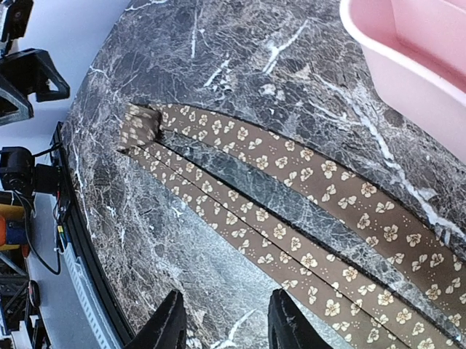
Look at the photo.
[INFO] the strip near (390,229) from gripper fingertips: 4.7 inches
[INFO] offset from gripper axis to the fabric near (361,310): right 3.7 inches, down 2.3 inches
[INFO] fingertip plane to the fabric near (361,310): 0.9 inches
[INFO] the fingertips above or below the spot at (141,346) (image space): above
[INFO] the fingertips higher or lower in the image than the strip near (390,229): lower
